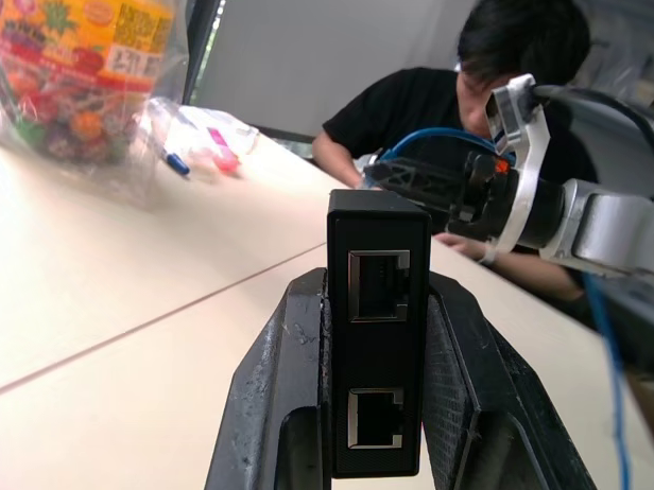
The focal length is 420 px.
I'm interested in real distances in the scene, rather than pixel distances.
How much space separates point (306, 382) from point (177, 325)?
21.6 centimetres

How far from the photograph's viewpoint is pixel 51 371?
7.64 inches

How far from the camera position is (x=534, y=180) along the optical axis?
0.908 ft

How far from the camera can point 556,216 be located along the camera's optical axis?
287mm

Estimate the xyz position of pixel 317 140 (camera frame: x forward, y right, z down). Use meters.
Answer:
(0.971, -0.021, -0.242)

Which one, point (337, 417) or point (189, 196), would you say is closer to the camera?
point (337, 417)

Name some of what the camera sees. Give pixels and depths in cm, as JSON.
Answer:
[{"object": "small black box", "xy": [378, 321], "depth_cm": 7.9}]

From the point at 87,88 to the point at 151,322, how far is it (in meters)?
0.22

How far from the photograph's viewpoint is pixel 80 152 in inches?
14.22

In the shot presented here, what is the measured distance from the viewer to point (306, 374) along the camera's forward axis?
0.06 metres

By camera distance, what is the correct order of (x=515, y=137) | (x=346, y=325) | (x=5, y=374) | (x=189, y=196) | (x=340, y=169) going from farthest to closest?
(x=340, y=169)
(x=189, y=196)
(x=515, y=137)
(x=5, y=374)
(x=346, y=325)

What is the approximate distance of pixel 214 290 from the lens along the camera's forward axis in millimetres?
301

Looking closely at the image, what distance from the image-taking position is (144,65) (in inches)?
14.11

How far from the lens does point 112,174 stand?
1.179 feet

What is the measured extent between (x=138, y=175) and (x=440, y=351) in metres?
0.37

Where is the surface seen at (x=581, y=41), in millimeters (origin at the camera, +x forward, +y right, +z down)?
(775, 476, -382)

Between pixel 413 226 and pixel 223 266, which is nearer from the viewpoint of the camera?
pixel 413 226

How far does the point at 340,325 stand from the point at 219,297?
232mm
